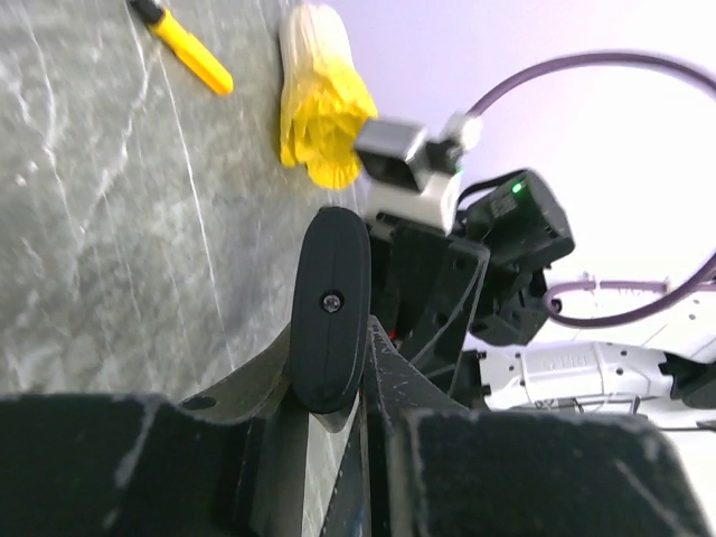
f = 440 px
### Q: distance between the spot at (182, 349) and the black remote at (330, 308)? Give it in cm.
My estimate is 22.3 cm.

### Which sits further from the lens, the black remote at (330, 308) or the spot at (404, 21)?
The spot at (404, 21) sits farther back.

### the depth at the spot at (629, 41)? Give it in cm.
59.2 cm.

